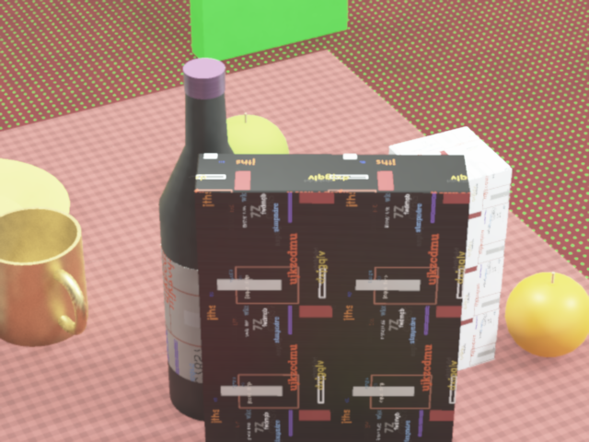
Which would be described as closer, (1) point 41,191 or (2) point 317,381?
(2) point 317,381

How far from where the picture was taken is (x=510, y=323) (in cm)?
132.9

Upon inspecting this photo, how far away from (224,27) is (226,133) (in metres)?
2.181

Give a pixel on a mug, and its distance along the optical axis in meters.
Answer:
[42, 286], 1.324 meters

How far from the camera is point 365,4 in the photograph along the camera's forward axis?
11.748ft

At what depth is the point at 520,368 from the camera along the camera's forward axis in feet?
4.375

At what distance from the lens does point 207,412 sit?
1192 mm

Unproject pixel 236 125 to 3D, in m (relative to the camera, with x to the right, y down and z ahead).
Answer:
(-0.054, -0.090, 1.513)

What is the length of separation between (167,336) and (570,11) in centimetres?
246.3

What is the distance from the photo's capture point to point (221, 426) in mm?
1200

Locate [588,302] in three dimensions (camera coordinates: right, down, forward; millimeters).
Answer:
(244, 68, 1325)

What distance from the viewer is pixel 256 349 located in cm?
115.8

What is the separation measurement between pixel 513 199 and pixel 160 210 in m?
1.803

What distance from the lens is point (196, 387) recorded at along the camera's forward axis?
4.135ft

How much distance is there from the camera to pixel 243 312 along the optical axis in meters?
1.139

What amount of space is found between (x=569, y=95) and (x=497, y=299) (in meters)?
2.001

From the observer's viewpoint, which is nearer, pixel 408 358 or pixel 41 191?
pixel 408 358

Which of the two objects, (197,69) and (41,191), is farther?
(41,191)
